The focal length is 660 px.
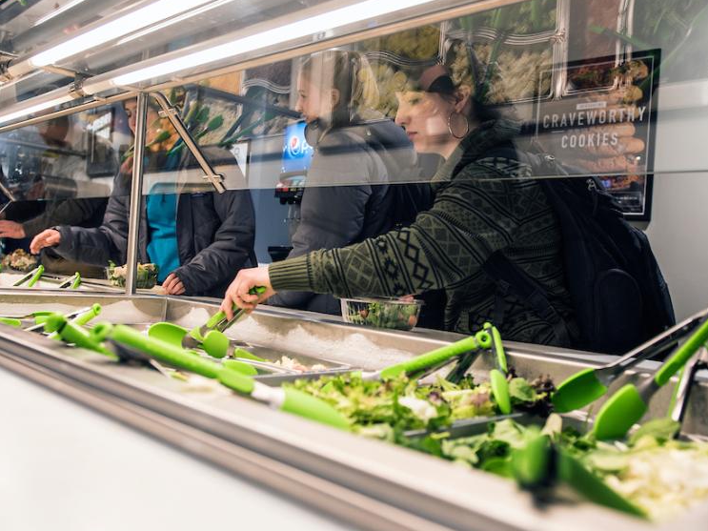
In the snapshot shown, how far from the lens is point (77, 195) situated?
247 centimetres

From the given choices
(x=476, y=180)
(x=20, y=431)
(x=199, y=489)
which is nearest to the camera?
(x=199, y=489)

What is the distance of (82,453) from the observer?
0.60 m

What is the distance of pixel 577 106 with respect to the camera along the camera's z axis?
3.67ft

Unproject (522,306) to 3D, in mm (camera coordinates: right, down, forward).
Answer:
(486, 117, 1942)

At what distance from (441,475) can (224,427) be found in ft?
0.74

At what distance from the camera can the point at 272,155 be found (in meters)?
1.66

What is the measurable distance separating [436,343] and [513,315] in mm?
785

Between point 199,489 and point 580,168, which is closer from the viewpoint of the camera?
point 199,489

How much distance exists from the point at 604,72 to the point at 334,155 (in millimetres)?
648

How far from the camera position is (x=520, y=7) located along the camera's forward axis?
111 cm

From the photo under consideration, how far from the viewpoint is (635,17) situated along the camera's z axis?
3.37ft

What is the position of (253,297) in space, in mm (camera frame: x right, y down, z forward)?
(-233, 75, 1523)

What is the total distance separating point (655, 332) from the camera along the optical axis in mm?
2138

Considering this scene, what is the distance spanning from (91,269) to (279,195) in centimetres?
109

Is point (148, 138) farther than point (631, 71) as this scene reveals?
Yes

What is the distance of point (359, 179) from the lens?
4.95ft

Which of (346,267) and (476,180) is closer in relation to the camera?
(476,180)

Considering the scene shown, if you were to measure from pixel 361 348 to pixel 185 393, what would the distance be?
728 mm

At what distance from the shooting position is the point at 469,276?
1982 mm

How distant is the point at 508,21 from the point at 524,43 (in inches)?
1.9

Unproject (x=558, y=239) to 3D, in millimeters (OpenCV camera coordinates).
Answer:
(586, -75, 1926)

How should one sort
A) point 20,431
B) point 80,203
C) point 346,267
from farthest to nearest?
point 80,203 → point 346,267 → point 20,431
